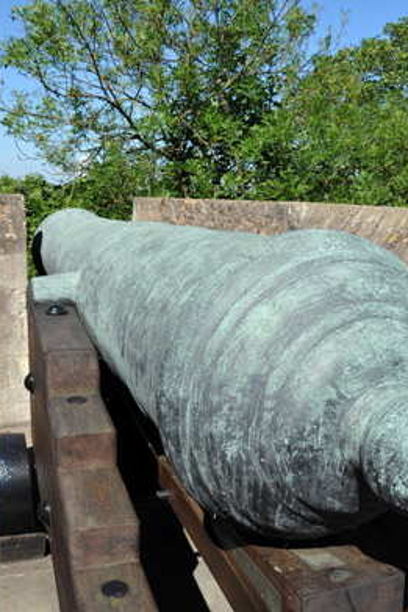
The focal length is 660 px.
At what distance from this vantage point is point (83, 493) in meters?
1.91

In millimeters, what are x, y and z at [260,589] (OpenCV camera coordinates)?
(126, 632, 1454)

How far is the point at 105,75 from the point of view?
809 cm

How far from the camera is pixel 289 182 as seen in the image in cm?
652

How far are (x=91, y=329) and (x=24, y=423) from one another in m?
2.76

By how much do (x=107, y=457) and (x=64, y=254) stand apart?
1744mm

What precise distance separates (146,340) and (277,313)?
59 centimetres

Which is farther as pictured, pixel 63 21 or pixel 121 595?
pixel 63 21

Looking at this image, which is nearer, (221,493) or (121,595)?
(221,493)

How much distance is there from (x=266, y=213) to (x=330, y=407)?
3198 millimetres

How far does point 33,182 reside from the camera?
735cm

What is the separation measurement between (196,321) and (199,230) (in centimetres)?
90

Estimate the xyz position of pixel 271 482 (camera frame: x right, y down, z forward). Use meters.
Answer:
(0.12, 0.31, 1.16)

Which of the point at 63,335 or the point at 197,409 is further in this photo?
the point at 63,335

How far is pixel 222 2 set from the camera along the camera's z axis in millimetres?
7926

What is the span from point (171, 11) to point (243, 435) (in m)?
7.73

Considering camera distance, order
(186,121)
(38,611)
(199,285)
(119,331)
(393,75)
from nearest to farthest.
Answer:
1. (199,285)
2. (119,331)
3. (38,611)
4. (186,121)
5. (393,75)

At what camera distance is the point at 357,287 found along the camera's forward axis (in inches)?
46.9

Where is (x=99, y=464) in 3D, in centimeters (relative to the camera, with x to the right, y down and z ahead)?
(-33, 50, 206)

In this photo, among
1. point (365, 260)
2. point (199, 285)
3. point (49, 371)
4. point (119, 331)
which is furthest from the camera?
point (49, 371)

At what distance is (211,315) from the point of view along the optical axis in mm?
1334

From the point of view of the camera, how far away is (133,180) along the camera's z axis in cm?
740

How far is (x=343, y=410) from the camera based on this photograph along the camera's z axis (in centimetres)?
108
